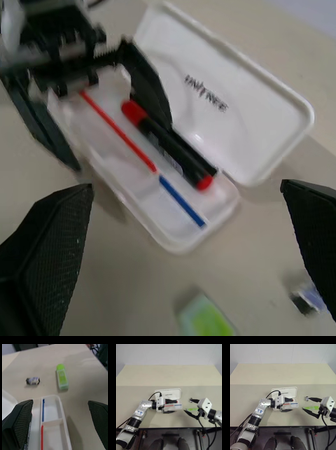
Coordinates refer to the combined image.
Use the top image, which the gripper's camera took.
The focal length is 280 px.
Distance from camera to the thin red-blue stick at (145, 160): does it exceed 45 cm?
nope
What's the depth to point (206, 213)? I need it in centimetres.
About 24.3 cm.
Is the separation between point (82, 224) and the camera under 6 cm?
nope
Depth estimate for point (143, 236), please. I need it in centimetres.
The camera is 21.8 cm from point (143, 236).
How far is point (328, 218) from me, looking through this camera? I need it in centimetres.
7.3 cm.
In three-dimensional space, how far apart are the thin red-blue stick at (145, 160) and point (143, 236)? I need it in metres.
Roughly 0.073 m in a straight line.
